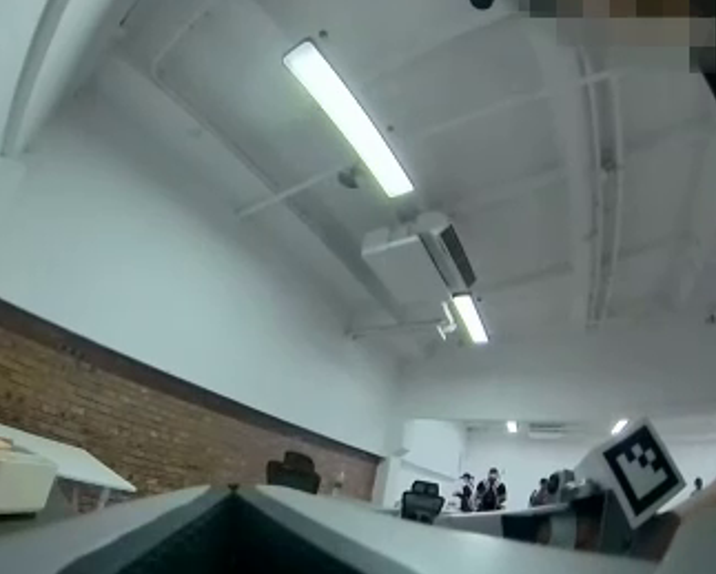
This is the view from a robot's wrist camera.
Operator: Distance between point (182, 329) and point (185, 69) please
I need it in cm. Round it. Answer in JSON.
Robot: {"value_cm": 187}
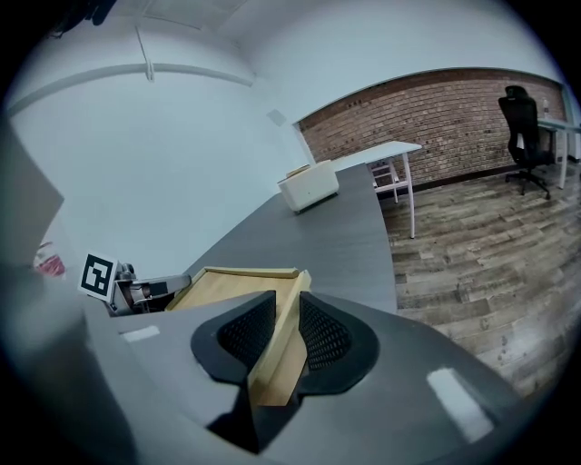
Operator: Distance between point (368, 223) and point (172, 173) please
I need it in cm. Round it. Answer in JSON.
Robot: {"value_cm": 88}
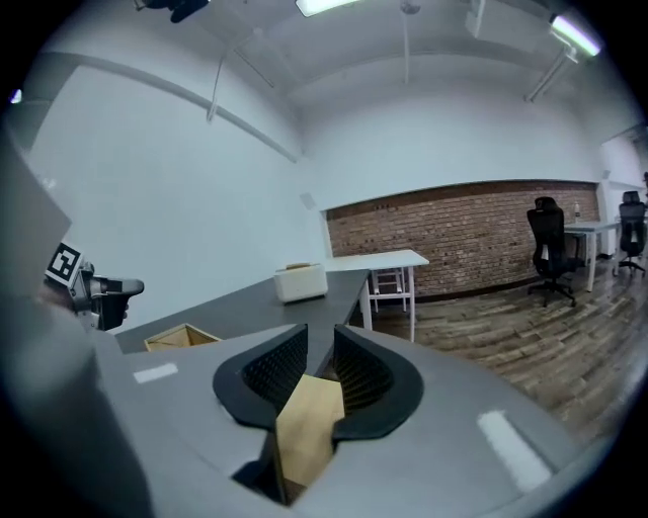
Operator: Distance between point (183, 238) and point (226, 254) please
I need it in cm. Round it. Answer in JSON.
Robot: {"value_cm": 28}
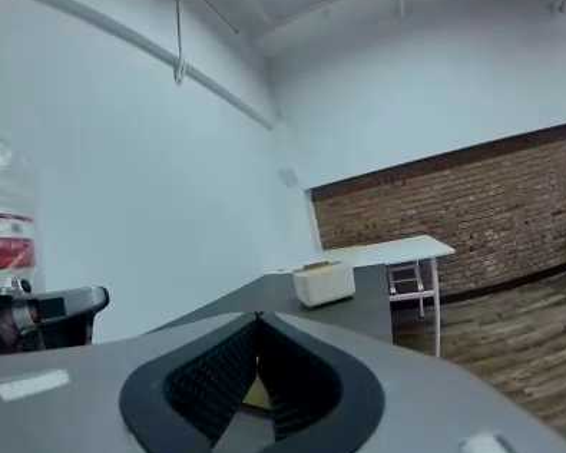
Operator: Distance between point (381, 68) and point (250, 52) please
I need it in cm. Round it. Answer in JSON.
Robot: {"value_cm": 136}
